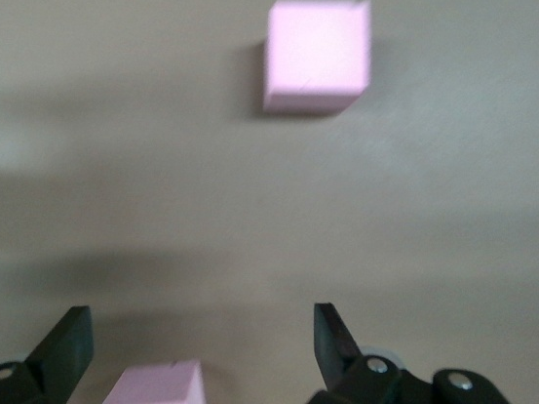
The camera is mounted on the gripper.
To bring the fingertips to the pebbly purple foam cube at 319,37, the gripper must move 7.2 cm right, 13.8 cm up and 10.4 cm forward.
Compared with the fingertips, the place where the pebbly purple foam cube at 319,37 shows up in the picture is higher.
